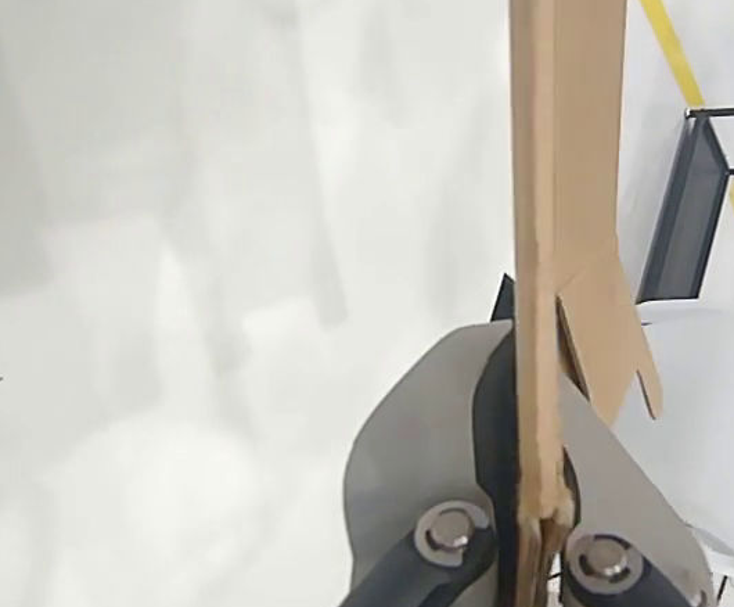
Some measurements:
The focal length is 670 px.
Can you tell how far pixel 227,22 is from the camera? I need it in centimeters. It's roughly 27.7 cm from the lens.
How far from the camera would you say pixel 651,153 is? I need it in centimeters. 189.2 cm from the camera.
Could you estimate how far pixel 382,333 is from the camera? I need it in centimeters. Close to 35.6 cm.
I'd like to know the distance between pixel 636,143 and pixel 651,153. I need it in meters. I get 0.100 m.
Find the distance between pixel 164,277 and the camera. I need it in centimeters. Somewhere near 26.6 cm.
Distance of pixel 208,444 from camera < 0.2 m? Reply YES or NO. NO
